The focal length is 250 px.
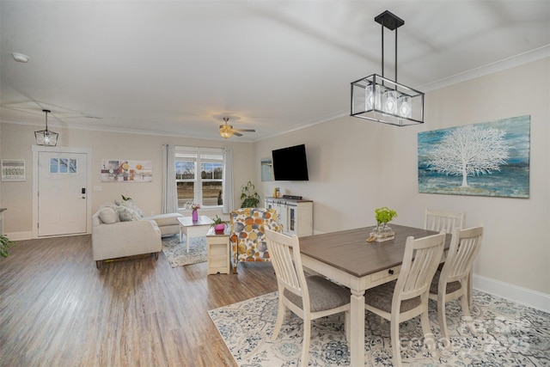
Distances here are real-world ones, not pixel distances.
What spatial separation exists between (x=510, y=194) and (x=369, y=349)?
7.39ft

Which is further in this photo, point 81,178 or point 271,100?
point 81,178

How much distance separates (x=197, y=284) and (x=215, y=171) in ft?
15.3

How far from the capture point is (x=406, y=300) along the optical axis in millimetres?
1819

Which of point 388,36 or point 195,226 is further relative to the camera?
point 195,226

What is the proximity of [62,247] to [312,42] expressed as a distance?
5.65 metres

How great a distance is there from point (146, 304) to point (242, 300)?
3.32ft

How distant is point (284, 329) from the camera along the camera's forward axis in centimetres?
221

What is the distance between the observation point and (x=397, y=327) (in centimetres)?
169

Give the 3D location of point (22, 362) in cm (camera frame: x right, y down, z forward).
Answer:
(-183, 130, 180)

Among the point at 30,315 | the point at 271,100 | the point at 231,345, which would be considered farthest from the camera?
the point at 271,100

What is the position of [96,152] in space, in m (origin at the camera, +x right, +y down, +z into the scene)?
(-4.18, -0.72, 5.80)

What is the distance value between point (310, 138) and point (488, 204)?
10.9ft

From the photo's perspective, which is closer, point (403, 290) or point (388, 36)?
point (403, 290)

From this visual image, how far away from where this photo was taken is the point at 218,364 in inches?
70.4

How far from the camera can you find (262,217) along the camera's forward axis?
352cm

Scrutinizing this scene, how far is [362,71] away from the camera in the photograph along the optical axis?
2869 mm

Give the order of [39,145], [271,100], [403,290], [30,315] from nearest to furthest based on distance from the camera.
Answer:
[403,290]
[30,315]
[271,100]
[39,145]

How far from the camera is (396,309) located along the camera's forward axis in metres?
1.68

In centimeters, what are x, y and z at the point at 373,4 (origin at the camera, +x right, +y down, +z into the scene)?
(70, -127, 177)

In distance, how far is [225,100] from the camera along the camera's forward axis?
3.88m

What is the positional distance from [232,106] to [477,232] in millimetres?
3638

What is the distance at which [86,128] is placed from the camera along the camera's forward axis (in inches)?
224
